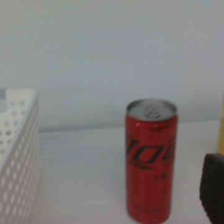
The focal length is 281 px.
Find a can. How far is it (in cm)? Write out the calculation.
Position in the image: (149, 160)
Edges: (126, 161), (174, 161)
Size in the image = 174 − 126 = 48 px
Physical size ≈ 5.3 cm
Distance = focal length × physical size ÷ size in the image = 281 × 5.3 ÷ 48 = 31.0 cm
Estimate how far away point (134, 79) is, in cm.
58.2
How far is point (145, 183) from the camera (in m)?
0.32
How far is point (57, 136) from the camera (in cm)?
57.8
